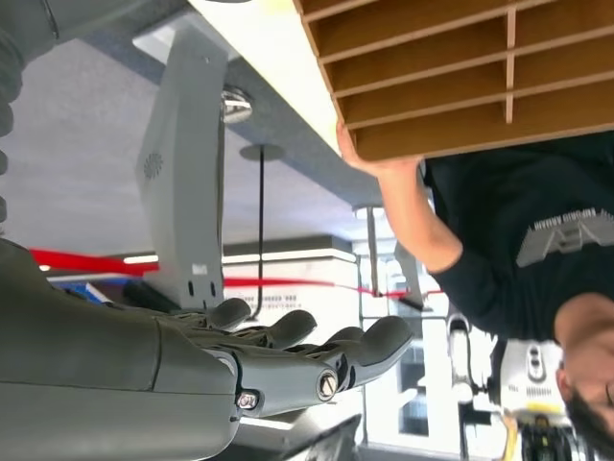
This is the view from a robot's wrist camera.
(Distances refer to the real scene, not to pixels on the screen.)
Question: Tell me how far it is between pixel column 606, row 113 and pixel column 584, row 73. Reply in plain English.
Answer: It's about 3.0 cm.

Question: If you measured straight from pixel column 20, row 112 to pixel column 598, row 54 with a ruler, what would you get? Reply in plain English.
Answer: It's about 271.8 cm.

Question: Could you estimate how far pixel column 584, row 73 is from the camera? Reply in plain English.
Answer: The camera is 22.1 cm from pixel column 584, row 73.

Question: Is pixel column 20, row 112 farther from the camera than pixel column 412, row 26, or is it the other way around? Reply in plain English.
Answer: Pixel column 20, row 112, I'd say.

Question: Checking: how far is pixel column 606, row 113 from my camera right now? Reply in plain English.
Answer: Estimated at 23.4 cm.

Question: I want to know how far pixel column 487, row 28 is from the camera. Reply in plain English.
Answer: 22.7 cm or so.

